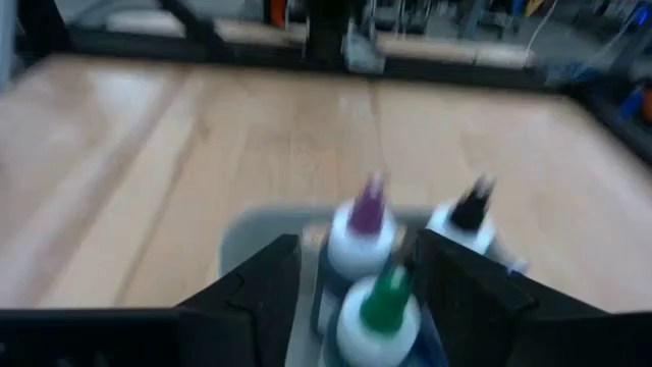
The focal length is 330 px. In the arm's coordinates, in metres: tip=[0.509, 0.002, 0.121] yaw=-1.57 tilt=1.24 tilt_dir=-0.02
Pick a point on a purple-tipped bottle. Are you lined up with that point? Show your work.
Purple-tipped bottle: at (357, 250)
Spot straight below the gripper: (351, 278)
Error right in the image: about 0.002 m
Error up in the image: about 0.011 m
Image right, in the arm's axes = (cos(yaw), sin(yaw)) = (cos(-1.57), sin(-1.57)) = (0.001, -1.000)
Image up, in the arm's axes = (-sin(yaw), cos(yaw)) = (1.000, 0.001)
Move = error right * image right + error up * image up = 0.002 * (0.001, -1.000) + 0.011 * (1.000, 0.001) = (0.011, -0.002) m
New position = tip + move = (0.509, 0.002) + (0.011, -0.002) = (0.520, 0.000) m
Length of the move = sqrt(0.011^2 + (-0.002)^2) = 0.011 m
Lined up (within 0.02 m)? 0.011 < 0.02, so yes
